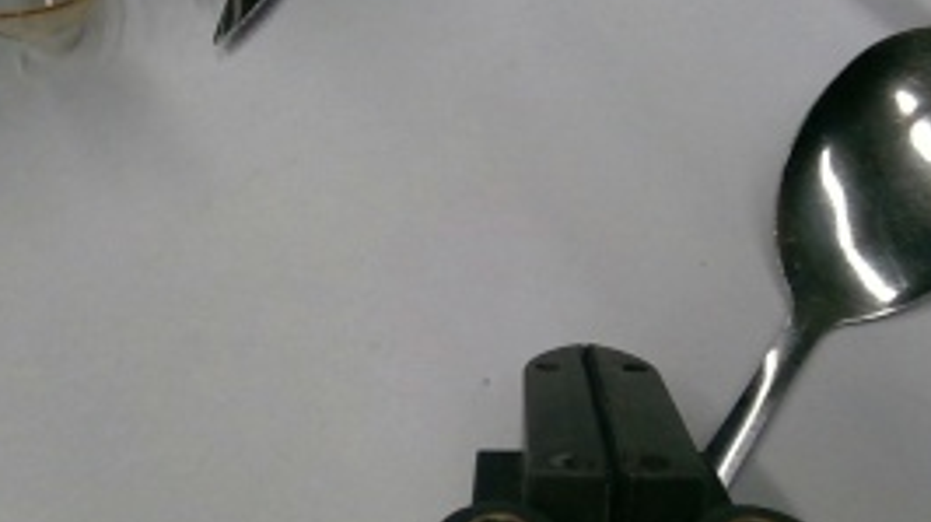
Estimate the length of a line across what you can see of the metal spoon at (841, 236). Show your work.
Physical size ≈ 2.8 cm
Edge pixels: (785, 180), (909, 304)
Size in the image = √((909 - 785)² + (304 - 180)²) = 175 px
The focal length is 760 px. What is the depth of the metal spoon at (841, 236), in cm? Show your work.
Depth = focal length · physical size / size in the image = 760 · 2.8 / 175 = 12.2 cm
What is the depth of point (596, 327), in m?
0.133
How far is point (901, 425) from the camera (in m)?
0.117
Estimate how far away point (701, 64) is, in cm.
15.4
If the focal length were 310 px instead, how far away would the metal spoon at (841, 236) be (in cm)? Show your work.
Depth = focal length · physical size / size in the image = 310 · 2.8 / 175 = 5.0 cm
